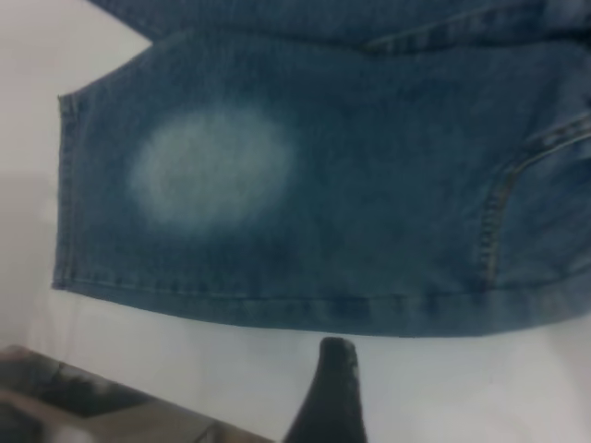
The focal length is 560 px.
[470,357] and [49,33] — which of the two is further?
[49,33]

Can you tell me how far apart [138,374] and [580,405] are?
0.34 meters

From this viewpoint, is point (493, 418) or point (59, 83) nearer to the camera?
point (493, 418)

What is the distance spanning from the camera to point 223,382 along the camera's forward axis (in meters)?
0.44

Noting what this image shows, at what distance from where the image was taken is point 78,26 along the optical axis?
1.765 ft

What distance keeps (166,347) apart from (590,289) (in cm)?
32.1

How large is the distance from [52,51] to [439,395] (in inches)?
18.65

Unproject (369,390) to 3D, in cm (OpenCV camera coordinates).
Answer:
(5.4, 11.2, 38.3)

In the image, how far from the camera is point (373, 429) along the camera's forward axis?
0.38 meters

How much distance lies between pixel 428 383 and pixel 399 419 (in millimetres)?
32

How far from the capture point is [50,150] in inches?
21.56

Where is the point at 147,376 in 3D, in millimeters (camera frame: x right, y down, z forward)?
(-122, 128, 483)

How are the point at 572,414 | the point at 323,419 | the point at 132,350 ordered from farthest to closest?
1. the point at 132,350
2. the point at 572,414
3. the point at 323,419

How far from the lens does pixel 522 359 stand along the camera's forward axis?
1.096 ft

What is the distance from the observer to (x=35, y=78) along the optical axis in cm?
56.7

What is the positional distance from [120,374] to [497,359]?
31.9cm

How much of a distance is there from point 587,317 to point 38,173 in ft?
1.60

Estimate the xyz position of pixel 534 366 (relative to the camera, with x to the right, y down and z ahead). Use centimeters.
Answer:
(14.2, 8.2, 33.0)

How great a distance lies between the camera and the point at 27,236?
22.15 inches

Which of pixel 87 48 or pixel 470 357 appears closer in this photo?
pixel 470 357

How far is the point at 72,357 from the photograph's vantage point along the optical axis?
529mm

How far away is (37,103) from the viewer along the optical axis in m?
0.56

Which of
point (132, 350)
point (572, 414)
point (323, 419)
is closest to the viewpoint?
point (323, 419)
